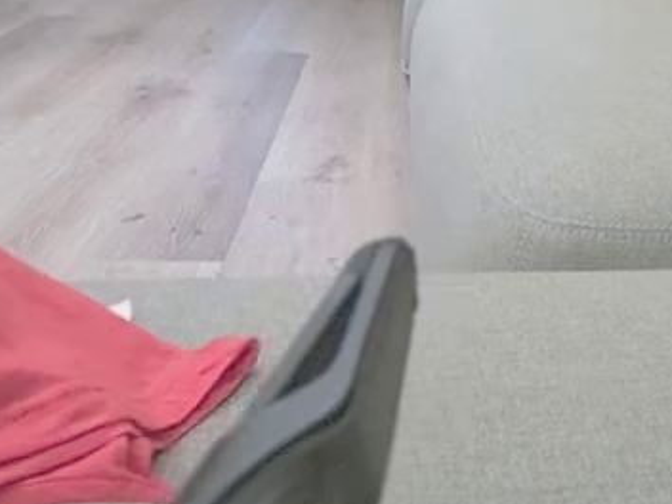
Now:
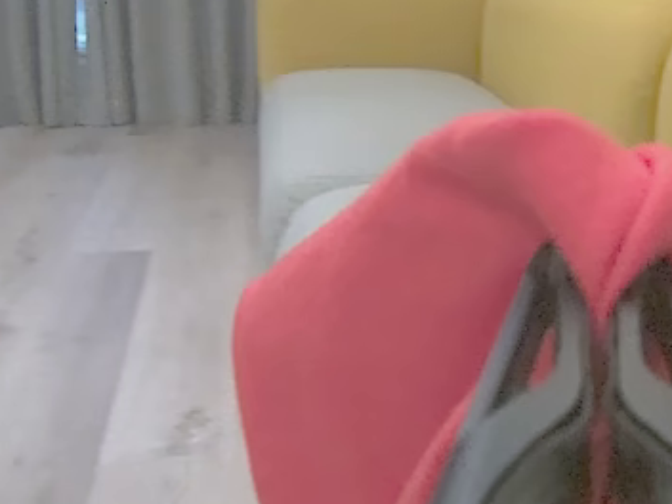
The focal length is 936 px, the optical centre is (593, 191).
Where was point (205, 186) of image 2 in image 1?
[357, 14]
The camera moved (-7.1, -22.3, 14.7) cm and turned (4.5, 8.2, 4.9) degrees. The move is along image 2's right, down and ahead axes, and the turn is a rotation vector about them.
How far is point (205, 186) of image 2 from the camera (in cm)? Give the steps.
In image 1: (357, 14)
Lens distortion: small
Corrected for the turn = (357, 14) rotated by (-4.5, -8.2, -4.9) degrees = (200, 110)
Parallax in y = 110 - 186 = -76 px
Pixels from centre = 110 - 191 = -81 px
Depth = (focal length · move down - pixels from centre · move ahead) / parallax = (936 · (-22.3) - (-81) · 14.7) / (-76) = (-20872.8 - (-1190.7)) / (-76) = -19682.1 / (-76) = 259.0 cm
